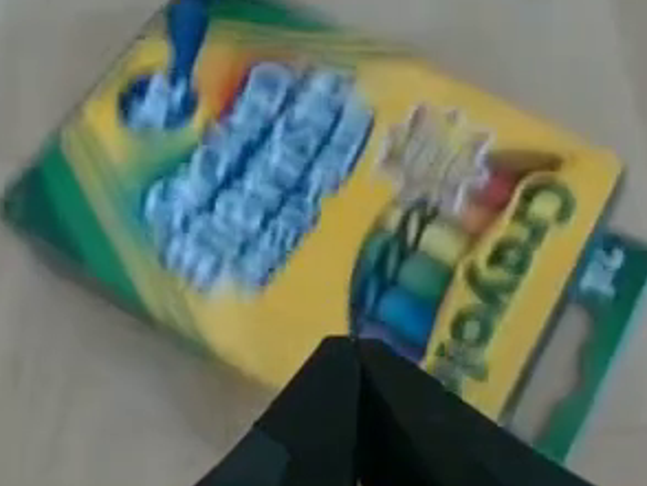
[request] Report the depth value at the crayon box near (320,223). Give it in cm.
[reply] Maybe 13.7 cm.
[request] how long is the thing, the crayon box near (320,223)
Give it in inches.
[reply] Estimated 4.8 in.
